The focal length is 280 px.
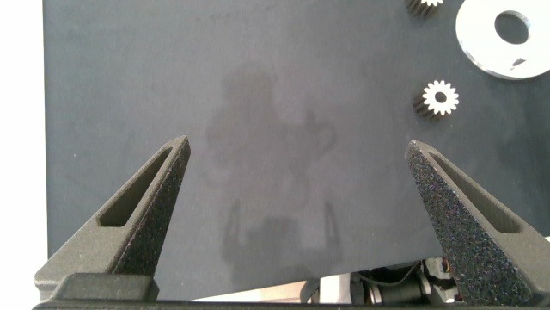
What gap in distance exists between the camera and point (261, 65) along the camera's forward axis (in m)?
0.358

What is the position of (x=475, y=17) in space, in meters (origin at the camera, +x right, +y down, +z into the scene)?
(0.263, -0.179, 0.361)

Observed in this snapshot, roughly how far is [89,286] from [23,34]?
1.513 ft

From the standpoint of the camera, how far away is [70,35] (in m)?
0.364

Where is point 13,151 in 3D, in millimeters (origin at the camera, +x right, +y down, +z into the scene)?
(-320, -4, 338)

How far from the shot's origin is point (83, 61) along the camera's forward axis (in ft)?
1.175

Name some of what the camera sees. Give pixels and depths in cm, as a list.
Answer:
- white disc [481, 43]: 35.5 cm

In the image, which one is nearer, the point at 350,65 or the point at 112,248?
the point at 112,248

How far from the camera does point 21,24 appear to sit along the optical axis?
14.47 inches

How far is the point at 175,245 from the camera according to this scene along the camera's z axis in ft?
1.049

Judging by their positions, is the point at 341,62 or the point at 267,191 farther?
the point at 341,62

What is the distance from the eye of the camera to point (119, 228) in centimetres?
7.6

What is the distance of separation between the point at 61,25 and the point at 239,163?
0.303 meters

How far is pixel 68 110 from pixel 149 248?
35.3 centimetres

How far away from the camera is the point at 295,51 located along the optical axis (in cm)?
36.2

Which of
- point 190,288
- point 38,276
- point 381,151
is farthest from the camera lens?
point 381,151

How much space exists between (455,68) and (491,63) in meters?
0.043

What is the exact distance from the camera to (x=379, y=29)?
0.367 meters
